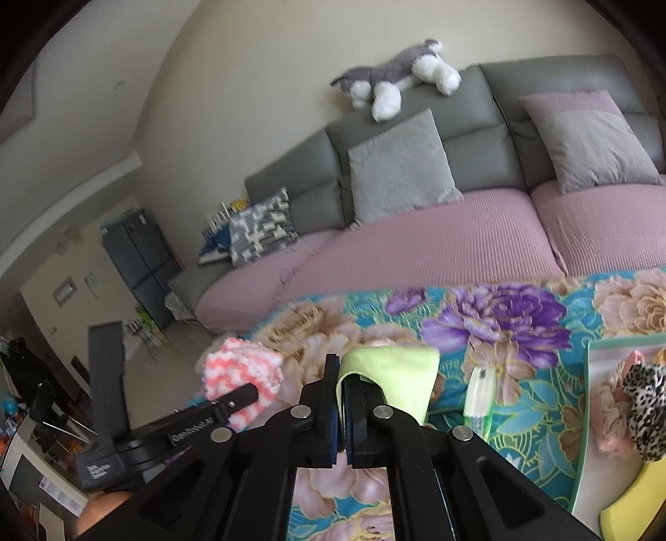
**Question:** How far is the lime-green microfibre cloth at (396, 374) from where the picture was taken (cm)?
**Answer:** about 10.2 centimeters

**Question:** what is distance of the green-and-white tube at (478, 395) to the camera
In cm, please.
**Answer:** about 16.0 centimeters

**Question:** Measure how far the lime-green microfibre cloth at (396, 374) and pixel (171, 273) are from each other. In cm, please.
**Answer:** about 411.2 centimeters

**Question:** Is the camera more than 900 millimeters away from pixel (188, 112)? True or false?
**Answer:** true

